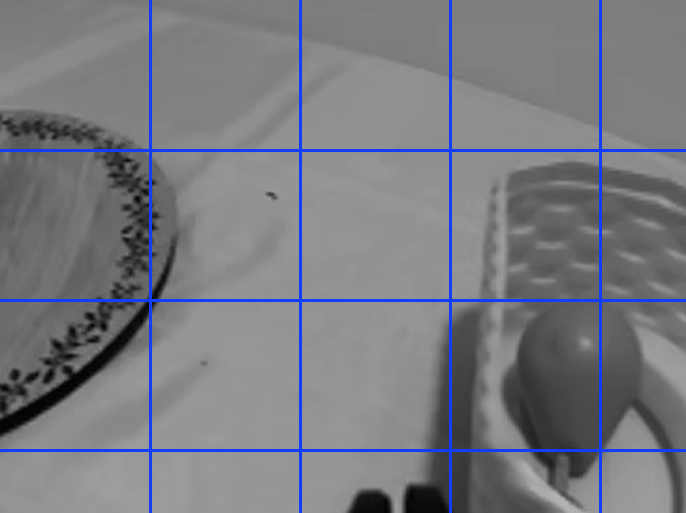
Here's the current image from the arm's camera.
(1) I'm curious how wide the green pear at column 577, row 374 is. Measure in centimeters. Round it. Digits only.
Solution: 6
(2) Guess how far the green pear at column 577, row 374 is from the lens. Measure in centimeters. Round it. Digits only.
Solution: 31
